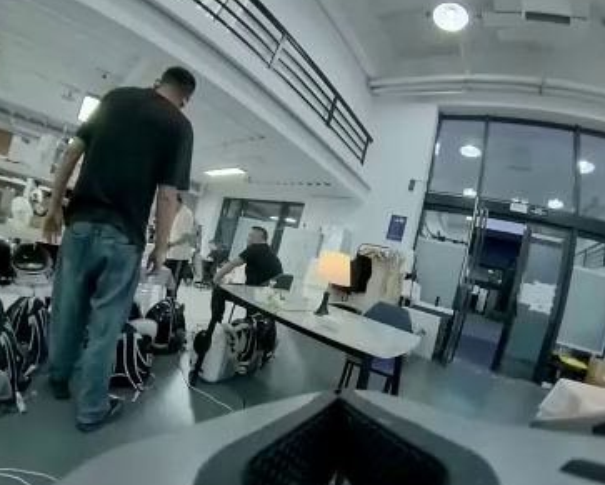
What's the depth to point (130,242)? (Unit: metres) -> 0.927m.
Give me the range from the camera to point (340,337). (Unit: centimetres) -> 99.6cm.
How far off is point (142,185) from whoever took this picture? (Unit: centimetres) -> 92.4cm.
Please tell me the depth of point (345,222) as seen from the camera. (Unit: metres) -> 4.738m.
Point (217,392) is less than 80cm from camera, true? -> No.
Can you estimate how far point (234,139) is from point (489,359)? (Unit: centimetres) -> 541.8cm.
